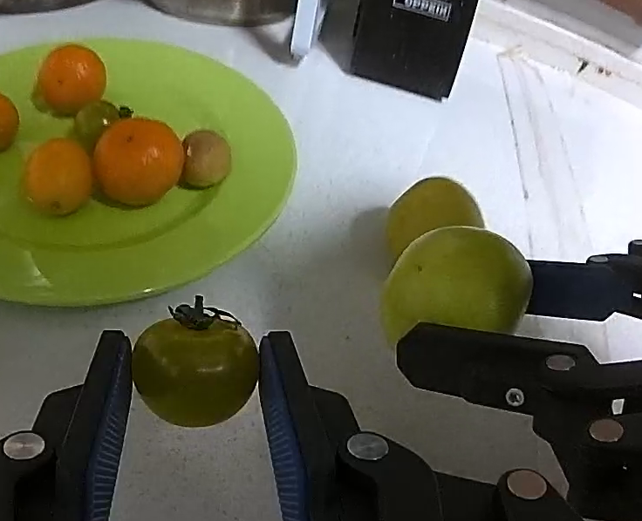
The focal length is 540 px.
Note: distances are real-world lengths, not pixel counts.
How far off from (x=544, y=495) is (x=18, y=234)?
226 millimetres

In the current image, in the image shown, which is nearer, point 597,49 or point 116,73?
point 116,73

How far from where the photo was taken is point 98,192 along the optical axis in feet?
0.799

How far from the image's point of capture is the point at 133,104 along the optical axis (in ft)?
0.989

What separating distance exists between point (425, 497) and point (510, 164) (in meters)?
0.326

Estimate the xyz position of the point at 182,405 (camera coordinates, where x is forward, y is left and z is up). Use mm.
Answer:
(113, 29, -32)

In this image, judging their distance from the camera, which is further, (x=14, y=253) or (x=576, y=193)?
(x=576, y=193)

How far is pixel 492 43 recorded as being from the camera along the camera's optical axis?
0.520 metres

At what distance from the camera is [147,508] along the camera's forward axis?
0.161m

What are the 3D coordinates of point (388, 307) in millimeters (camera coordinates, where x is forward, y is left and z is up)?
(164, -21, -15)

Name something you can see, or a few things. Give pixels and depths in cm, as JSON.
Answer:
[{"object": "small green tomato", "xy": [194, 375], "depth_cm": 11.2}]

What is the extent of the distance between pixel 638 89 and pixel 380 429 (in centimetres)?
52.5

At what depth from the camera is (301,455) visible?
0.277ft

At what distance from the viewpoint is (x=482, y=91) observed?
43.3 centimetres

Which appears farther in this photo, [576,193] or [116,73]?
[576,193]

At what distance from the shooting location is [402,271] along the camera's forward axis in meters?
0.161

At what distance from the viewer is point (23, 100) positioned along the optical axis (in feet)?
0.912

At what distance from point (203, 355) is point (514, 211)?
0.262 metres
